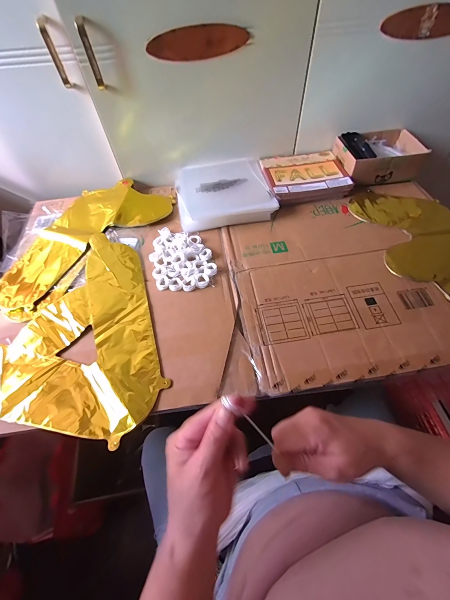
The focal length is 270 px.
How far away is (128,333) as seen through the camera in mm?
472

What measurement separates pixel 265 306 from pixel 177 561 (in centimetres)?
36.4

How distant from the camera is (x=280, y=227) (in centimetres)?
61.9

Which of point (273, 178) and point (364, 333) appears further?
point (273, 178)

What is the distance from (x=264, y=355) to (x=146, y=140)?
58.5 cm

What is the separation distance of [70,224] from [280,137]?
1.886 feet

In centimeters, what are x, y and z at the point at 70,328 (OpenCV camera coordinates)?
(-27.6, 5.2, 48.0)

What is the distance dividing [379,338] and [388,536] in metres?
0.29

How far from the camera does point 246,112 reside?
667 mm

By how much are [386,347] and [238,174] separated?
530mm

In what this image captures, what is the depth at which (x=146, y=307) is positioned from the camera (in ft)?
1.66

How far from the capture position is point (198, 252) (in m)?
0.57

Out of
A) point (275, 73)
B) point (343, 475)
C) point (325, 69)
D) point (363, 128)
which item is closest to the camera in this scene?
point (343, 475)

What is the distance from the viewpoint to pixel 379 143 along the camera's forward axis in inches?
28.55

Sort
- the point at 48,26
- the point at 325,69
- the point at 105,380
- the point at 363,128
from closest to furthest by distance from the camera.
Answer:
the point at 105,380, the point at 48,26, the point at 325,69, the point at 363,128

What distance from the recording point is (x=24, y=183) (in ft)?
2.44

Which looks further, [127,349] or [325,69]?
[325,69]

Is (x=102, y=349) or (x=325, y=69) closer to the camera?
(x=102, y=349)

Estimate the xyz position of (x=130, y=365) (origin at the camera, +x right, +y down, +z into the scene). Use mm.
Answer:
(-153, 107, 437)

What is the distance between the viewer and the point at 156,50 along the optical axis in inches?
20.46

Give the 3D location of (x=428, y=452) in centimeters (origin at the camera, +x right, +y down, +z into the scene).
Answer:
(21.8, 16.3, 28.8)

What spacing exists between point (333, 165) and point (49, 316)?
73.9 cm

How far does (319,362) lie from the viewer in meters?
0.44
